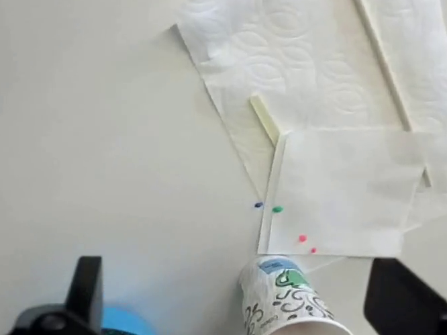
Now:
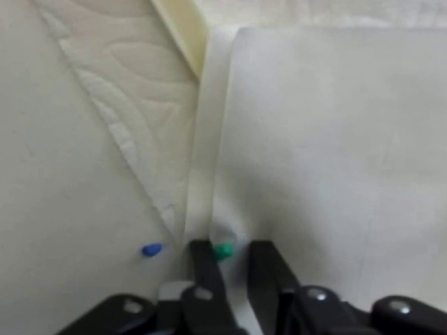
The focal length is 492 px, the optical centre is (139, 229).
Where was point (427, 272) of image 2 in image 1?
[358, 218]
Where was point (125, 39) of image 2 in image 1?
[252, 134]
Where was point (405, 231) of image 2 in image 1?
[347, 202]
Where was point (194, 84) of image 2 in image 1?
[273, 148]
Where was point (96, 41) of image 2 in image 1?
[242, 135]
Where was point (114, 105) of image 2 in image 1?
[245, 155]
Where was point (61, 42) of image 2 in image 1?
[231, 135]
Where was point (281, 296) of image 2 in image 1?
on the gripper
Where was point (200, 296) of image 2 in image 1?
on the gripper
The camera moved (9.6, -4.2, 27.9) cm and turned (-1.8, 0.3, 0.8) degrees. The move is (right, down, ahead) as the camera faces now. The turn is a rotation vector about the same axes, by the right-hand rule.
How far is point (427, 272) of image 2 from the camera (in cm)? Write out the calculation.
Match in image 1: (358, 218)
Lens distortion: small
Corrected for the turn = (358, 218) rotated by (1.8, -0.3, -0.8) degrees = (355, 200)
Disparity in x = 355 - 427 = -72 px
Pixels from centre = 355 - 139 = 216 px
Depth = (focal length × move right - pixels from centre × move ahead) / disparity = (492 × 9.6 - 216 × 27.9) / (-72) = (4723.2 - 6026.4) / (-72) = -1303.2 / (-72) = 18.1 cm
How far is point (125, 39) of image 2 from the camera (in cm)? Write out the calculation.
Match in image 1: (252, 134)
Lens distortion: small
Corrected for the turn = (252, 134) rotated by (1.8, -0.3, -0.8) degrees = (249, 116)
Disparity in x = 249 - 125 = 124 px
Pixels from centre = 249 - 139 = 110 px
Depth = (focal length × move right - pixels from centre × move ahead) / disparity = (492 × 9.6 - 110 × 27.9) / 124 = (4723.2 - 3069) / 124 = 1654.2 / 124 = 13.3 cm
